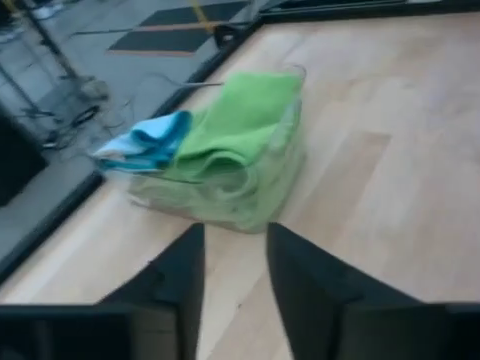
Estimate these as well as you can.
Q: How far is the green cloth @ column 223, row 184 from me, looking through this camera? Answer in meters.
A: Somewhere near 0.307 meters.
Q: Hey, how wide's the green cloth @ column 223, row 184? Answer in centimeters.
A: About 18.2 centimeters, judging by the image.
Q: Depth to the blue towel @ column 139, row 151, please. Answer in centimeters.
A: Somewhere near 38.0 centimeters.
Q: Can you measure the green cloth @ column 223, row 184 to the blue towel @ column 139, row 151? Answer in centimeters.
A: About 12.6 centimeters.
